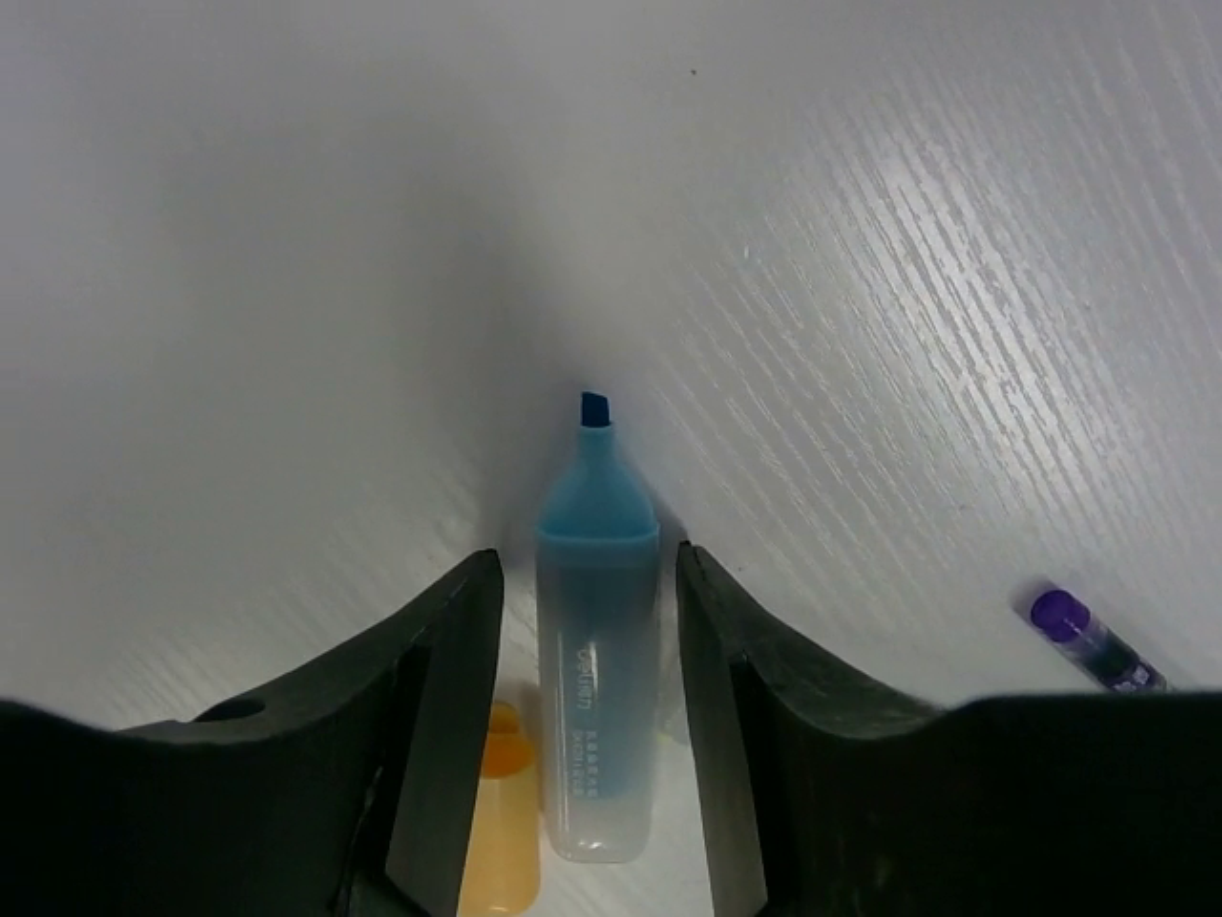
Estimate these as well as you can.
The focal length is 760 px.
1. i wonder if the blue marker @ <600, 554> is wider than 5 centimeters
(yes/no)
no
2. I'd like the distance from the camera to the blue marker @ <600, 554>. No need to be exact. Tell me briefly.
14 centimeters from the camera.
